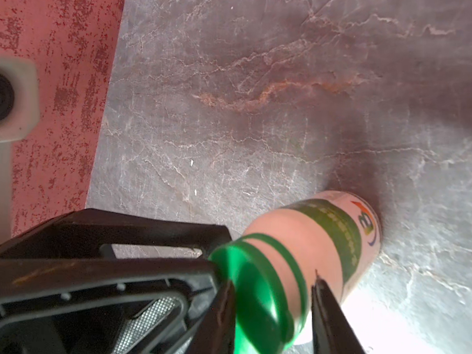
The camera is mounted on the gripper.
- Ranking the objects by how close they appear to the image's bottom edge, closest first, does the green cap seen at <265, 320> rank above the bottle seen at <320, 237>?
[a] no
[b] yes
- [b]
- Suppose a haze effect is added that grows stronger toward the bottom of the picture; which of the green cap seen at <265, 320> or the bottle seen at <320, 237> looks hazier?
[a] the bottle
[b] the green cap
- [b]
